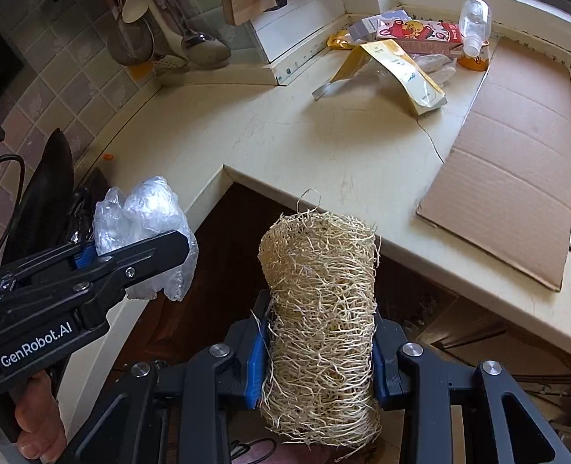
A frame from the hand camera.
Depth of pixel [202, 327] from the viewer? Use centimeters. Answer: 58.1 centimeters or so.
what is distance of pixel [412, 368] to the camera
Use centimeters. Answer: It's roughly 7.9 centimeters from the lens.
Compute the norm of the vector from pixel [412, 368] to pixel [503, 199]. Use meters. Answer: Just about 0.249 meters.
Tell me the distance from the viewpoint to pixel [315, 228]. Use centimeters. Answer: About 12.0 centimeters from the camera.
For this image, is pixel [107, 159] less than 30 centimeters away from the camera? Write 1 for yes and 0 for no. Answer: 0
